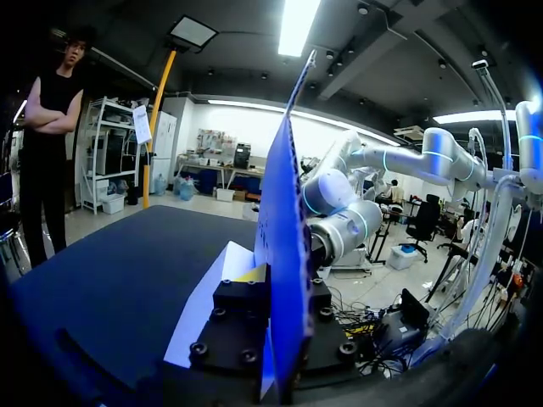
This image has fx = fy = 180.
* **the surface at column 338, row 68 / the surface at column 142, row 154 distance:** 4.41 m
* **the surface at column 142, row 154 observed depth:** 3.03 m
* **the surface at column 260, row 172 distance from viewpoint:** 4.43 m
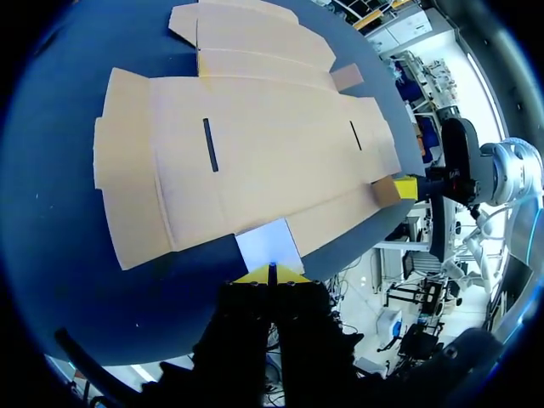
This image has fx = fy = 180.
* **the surface at column 121, row 207 / the surface at column 182, row 65 distance:** 0.13 m
* **the surface at column 369, row 101 observed depth:** 0.23 m
* **the surface at column 343, row 192 distance from viewpoint:** 0.19 m
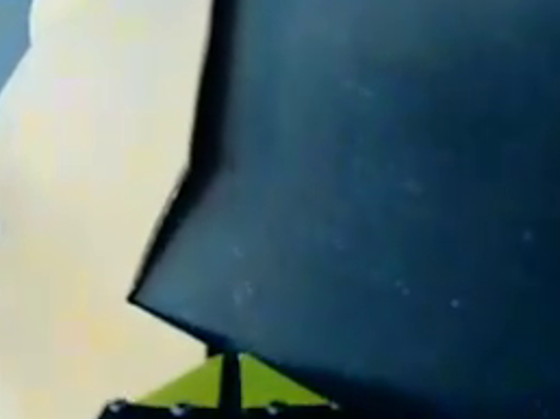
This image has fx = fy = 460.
* **the surface at column 246, row 96 / the surface at column 42, row 322 distance:** 0.16 m
* **the surface at column 98, row 226 observed depth:** 0.16 m
* **the surface at column 226, row 244 distance from viewpoint:** 0.11 m
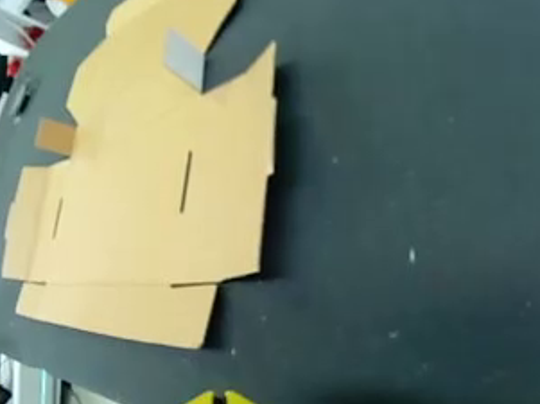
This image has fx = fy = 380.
* **the surface at column 512, row 334 / the surface at column 47, row 245 distance:** 0.40 m
* **the surface at column 47, row 245 observed depth:** 0.34 m
* **the surface at column 11, row 403 distance from viewpoint:** 1.19 m
